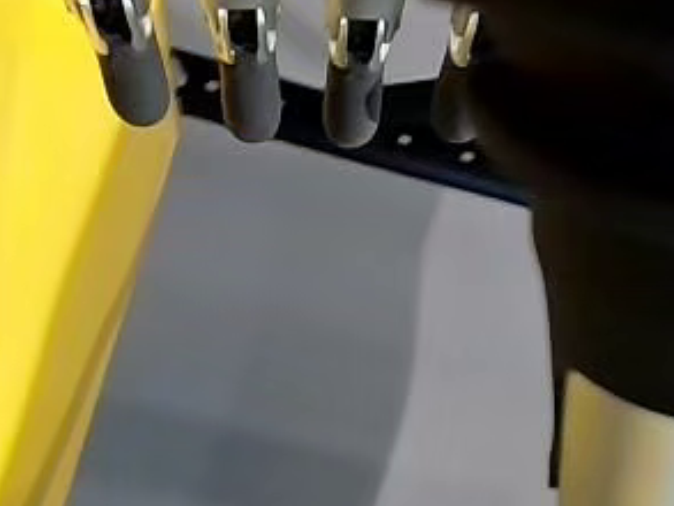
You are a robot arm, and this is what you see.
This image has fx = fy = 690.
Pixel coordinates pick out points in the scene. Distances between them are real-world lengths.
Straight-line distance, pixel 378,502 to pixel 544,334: 283 millimeters.
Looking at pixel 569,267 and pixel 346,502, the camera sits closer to pixel 569,267.
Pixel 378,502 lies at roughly 735 millimeters from the camera.
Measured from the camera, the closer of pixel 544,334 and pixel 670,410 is pixel 670,410.
